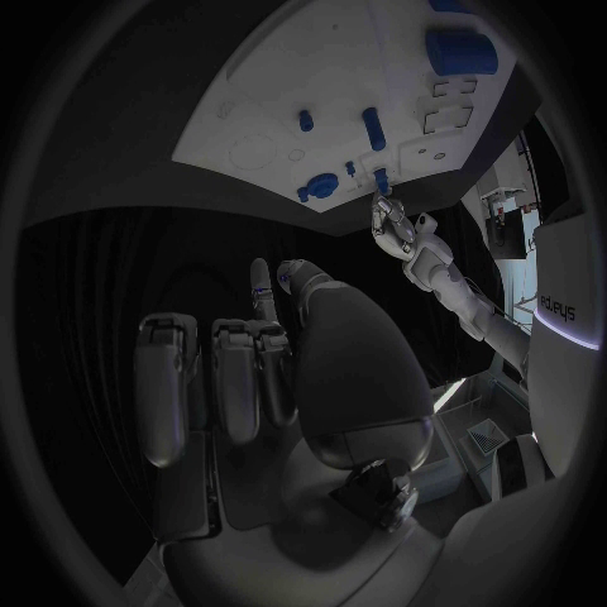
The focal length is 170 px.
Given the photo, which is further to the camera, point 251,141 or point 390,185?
point 390,185

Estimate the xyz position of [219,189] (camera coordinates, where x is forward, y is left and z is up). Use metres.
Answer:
(0.242, 0.132, 0.152)

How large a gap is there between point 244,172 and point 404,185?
375 mm

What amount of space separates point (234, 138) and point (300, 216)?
34.2 cm

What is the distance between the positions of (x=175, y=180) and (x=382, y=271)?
1.03 m

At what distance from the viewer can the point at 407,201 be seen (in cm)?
46.0

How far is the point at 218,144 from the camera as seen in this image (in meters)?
0.15

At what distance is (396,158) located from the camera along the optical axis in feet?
0.74

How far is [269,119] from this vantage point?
0.14m

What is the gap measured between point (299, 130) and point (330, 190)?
0.513 ft

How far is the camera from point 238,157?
0.597ft

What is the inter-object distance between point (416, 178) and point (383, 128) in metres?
0.22

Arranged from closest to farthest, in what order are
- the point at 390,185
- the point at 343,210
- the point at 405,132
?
the point at 405,132, the point at 390,185, the point at 343,210

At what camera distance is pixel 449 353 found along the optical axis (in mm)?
963

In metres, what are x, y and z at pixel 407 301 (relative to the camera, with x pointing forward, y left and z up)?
(0.960, -0.698, 0.007)

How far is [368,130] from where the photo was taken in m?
0.13

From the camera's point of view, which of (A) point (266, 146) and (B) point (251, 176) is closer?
(A) point (266, 146)

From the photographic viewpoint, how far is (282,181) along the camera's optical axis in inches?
10.55

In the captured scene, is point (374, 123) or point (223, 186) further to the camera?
point (223, 186)

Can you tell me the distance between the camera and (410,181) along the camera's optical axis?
0.32m

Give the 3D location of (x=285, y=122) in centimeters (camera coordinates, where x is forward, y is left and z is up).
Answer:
(13.3, 1.3, 14.4)

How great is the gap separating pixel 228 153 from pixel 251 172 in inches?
2.14

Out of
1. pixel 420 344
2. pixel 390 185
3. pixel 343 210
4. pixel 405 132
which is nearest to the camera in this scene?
pixel 405 132
